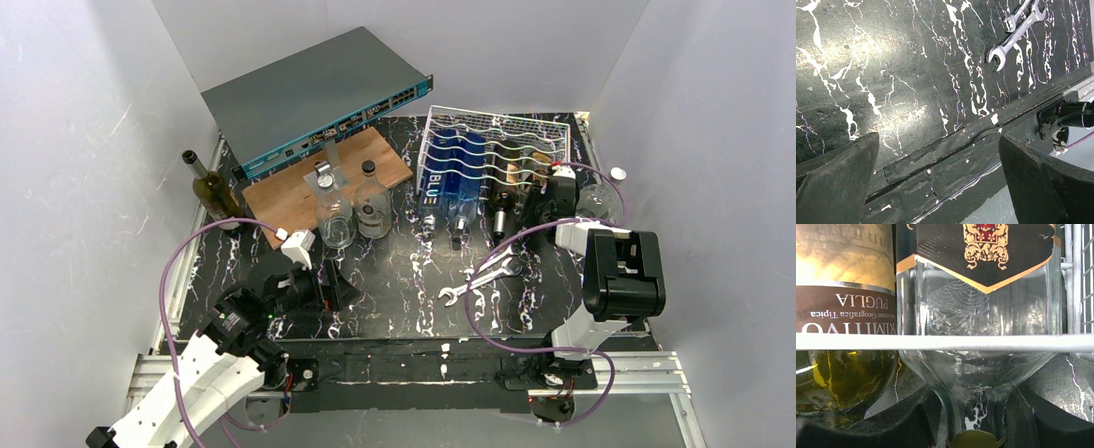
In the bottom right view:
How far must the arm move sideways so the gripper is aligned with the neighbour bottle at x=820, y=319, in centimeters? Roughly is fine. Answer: Maybe 6 cm to the left.
